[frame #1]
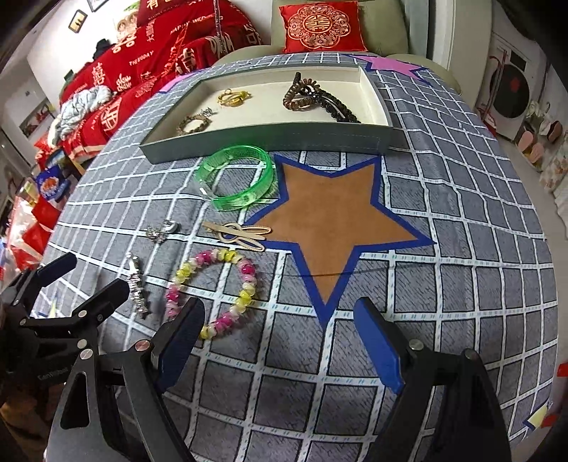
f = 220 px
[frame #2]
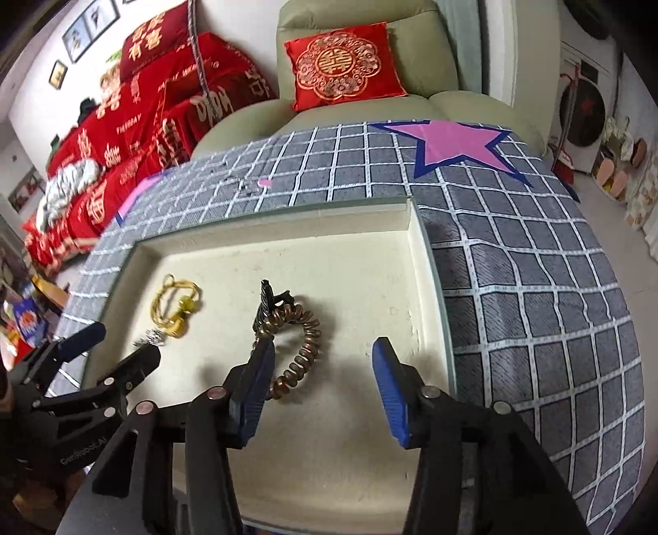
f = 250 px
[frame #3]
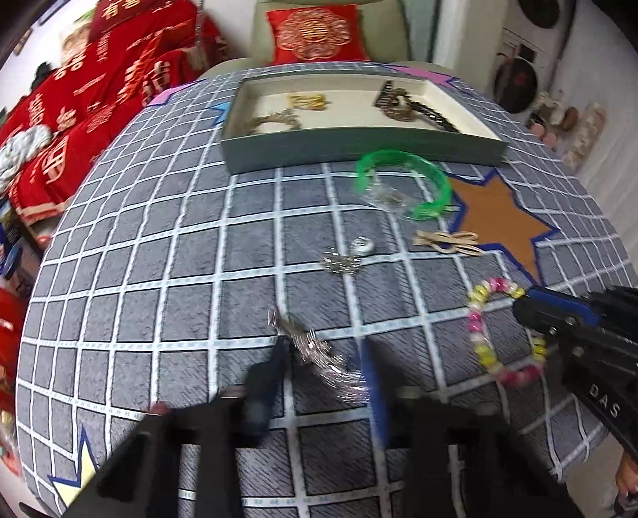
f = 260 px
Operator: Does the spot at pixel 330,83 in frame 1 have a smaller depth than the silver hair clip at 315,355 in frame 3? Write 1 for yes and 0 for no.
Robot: 0
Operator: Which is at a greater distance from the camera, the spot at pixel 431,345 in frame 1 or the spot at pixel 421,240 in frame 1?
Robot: spot at pixel 421,240 in frame 1
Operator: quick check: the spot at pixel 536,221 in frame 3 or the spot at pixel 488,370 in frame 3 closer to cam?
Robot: spot at pixel 488,370 in frame 3
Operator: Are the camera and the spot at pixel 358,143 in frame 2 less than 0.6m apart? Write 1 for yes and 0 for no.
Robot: 1
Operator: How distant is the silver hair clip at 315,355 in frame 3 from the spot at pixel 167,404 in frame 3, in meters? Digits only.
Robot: 0.076
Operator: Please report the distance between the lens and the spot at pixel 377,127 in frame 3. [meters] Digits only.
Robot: 0.175
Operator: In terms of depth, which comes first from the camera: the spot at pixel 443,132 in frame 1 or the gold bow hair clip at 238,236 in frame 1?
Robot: gold bow hair clip at 238,236 in frame 1
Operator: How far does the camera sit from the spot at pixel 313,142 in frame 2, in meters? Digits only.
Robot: 0.324
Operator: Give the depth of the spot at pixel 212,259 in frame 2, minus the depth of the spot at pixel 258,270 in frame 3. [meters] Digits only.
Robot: 0.089
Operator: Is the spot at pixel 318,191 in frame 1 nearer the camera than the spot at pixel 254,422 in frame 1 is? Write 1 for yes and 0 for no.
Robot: 0
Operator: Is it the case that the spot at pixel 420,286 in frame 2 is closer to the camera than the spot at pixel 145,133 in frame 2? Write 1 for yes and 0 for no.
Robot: 1
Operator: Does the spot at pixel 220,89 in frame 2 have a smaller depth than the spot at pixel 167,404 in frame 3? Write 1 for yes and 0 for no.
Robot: 0
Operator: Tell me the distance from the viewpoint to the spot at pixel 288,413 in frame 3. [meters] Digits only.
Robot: 0.093
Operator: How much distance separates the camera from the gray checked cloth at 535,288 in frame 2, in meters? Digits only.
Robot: 0.145
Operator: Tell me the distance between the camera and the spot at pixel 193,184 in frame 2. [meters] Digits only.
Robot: 0.337
